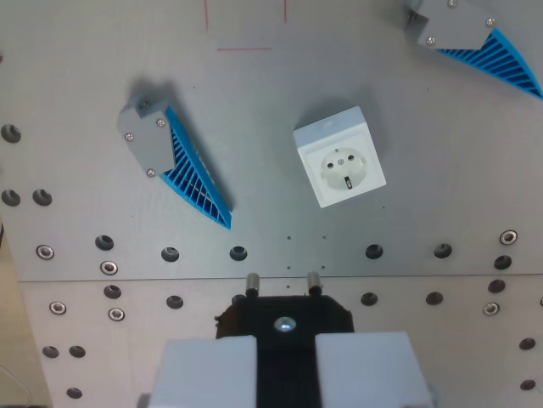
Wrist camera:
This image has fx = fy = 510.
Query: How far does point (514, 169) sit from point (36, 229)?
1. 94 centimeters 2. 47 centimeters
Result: 2
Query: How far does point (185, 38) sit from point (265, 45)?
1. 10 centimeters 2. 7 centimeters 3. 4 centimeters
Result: 2
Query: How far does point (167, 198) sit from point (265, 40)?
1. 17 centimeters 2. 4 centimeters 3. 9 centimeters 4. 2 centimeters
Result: 1
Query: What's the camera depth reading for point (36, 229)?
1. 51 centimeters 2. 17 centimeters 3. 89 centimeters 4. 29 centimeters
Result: 1
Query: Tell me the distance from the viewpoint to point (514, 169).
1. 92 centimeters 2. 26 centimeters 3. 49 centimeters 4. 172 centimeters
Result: 3
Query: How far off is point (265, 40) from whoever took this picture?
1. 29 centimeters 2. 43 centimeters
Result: 2
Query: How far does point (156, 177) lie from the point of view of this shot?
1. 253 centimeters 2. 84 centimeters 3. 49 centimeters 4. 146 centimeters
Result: 3
